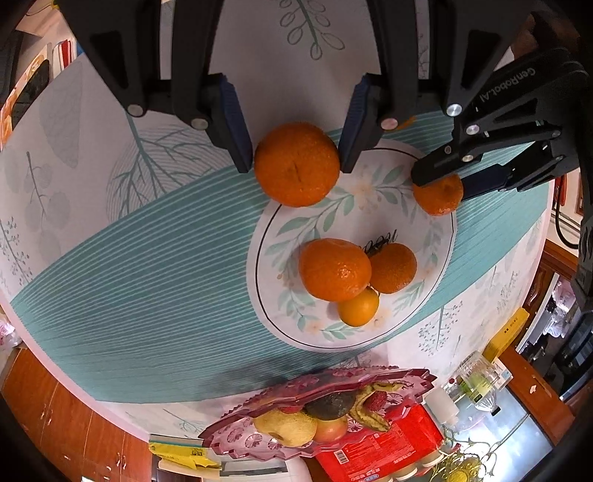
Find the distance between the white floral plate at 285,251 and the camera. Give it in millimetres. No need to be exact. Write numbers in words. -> One hundred fifty-seven millimetres
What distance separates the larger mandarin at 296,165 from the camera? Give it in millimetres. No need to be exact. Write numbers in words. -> One hundred one millimetres
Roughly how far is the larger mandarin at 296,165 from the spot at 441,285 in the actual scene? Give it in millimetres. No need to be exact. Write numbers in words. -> Two hundred twenty-five millimetres
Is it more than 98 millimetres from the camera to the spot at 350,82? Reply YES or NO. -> YES
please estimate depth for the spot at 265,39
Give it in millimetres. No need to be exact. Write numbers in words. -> One hundred four millimetres
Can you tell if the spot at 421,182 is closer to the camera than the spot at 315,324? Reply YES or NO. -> YES
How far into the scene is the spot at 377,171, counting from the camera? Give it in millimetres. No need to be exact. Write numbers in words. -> One hundred fifty millimetres
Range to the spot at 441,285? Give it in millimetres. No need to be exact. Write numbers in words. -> Two hundred fifteen millimetres
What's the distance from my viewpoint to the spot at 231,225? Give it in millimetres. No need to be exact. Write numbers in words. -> One hundred forty-three millimetres
